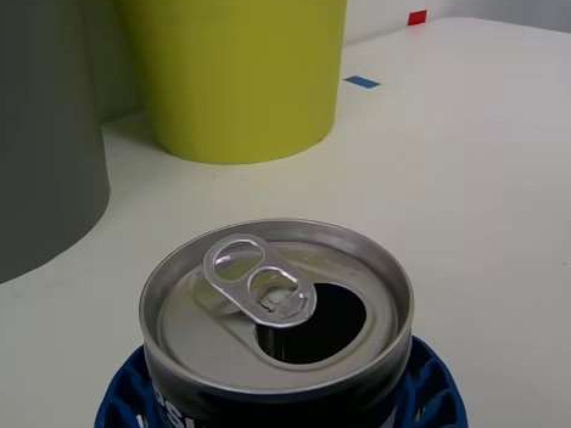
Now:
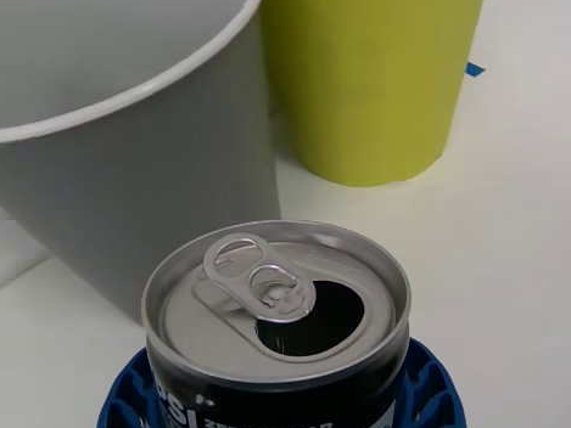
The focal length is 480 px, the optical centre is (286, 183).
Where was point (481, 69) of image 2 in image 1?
[375, 84]
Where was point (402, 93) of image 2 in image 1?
[253, 14]
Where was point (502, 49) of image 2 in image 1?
[398, 72]
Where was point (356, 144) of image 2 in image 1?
[204, 90]
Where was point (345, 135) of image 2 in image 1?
[190, 76]
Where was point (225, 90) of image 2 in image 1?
out of view
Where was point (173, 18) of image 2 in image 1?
out of view
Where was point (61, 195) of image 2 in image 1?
out of view
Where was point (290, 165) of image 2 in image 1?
[140, 147]
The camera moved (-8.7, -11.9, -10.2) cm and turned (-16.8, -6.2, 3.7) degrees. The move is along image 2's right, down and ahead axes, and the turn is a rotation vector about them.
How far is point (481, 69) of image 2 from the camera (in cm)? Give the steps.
Same point in image 1: (375, 84)
Lens distortion: small
Without the rotation = (375, 84) rotated by (16.8, 6.2, -3.7) degrees = (432, -91)
Parallax in y = -91 - 69 = -160 px
Pixels from centre = -91 - 183 = -274 px
Depth = (focal length * move down - pixels from centre * move ahead) / parallax = (480 * (-11.9) - (-274) * (-10.2)) / (-160) = (-5712 - 2794.8) / (-160) = -8506.8 / (-160) = 53.2 cm
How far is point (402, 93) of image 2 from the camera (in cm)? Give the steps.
Same point in image 1: (253, 14)
Lens distortion: small
Without the rotation = (253, 14) rotated by (16.8, 6.2, -3.7) degrees = (287, -166)
Parallax in y = -166 - 93 = -259 px
Pixels from centre = -166 - 183 = -349 px
Depth = (focal length * move down - pixels from centre * move ahead) / parallax = (480 * (-11.9) - (-349) * (-10.2)) / (-259) = (-5712 - 3559.8) / (-259) = -9271.8 / (-259) = 35.8 cm
